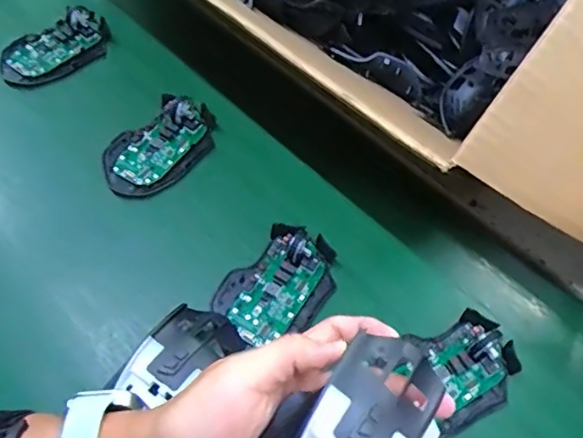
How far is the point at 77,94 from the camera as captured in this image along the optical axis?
0.583 m

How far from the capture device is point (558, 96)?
339 mm

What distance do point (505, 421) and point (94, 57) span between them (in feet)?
1.653

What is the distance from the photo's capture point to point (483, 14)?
460 mm

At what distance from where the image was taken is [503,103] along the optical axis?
337 millimetres

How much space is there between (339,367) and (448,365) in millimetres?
153

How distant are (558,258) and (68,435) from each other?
1.298ft

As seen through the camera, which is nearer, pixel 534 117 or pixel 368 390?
pixel 368 390

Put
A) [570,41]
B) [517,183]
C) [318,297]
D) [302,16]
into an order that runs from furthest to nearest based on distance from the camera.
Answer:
[302,16] > [318,297] > [517,183] > [570,41]

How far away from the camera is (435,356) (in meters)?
0.405

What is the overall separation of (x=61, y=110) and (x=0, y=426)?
1.226 feet

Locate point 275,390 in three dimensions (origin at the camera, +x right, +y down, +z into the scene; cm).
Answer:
(-0.8, 9.0, 29.0)

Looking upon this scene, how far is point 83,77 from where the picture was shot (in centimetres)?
57.2

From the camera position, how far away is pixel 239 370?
27.3 cm

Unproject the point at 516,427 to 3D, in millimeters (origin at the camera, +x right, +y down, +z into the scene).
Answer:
(160, 148, 388)

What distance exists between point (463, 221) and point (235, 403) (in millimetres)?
500

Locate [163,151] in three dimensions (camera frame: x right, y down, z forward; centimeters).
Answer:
(-11.3, -6.0, 49.5)

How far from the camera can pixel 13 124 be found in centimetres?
58.5

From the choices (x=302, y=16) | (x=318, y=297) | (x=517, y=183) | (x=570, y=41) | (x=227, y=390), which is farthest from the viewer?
(x=302, y=16)

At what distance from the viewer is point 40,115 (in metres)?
0.582

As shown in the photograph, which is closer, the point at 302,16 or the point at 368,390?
the point at 368,390

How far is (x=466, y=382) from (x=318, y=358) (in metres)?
0.165

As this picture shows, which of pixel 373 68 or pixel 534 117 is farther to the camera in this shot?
pixel 373 68
